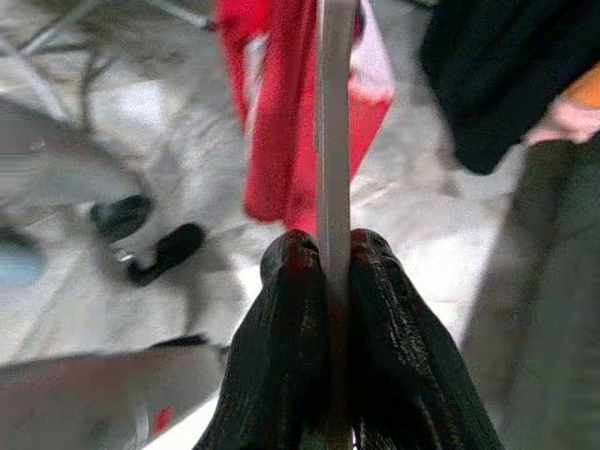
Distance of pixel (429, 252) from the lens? 86.5 cm
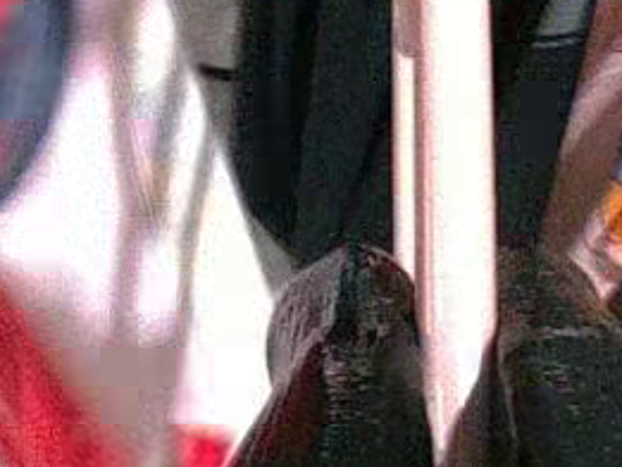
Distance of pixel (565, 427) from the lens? 6.6 cm
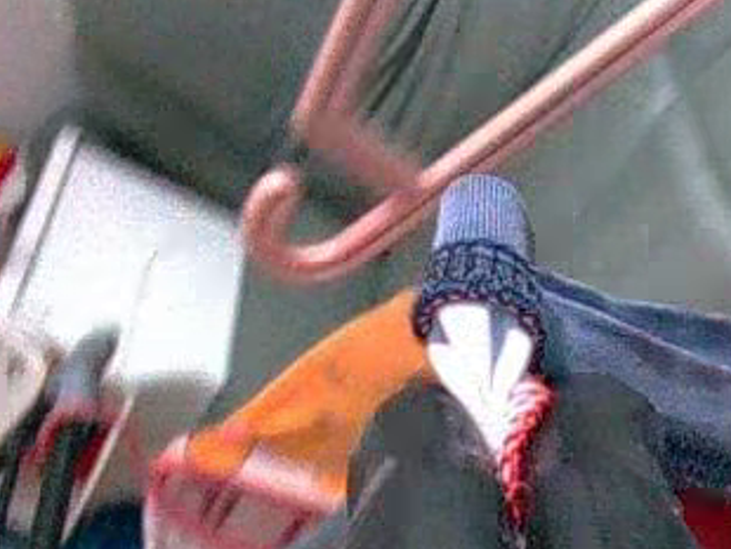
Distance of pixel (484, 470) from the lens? 7.4 cm
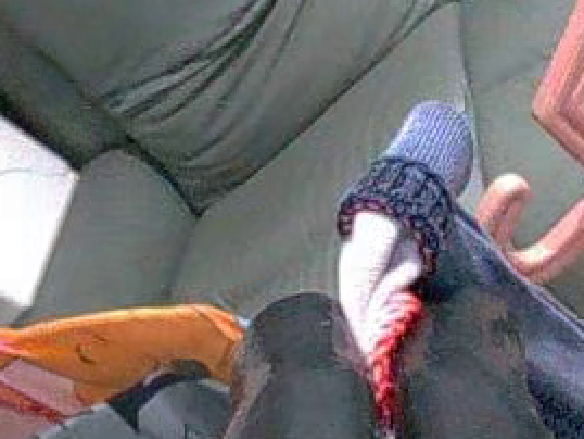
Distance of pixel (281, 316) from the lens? 8.7 cm
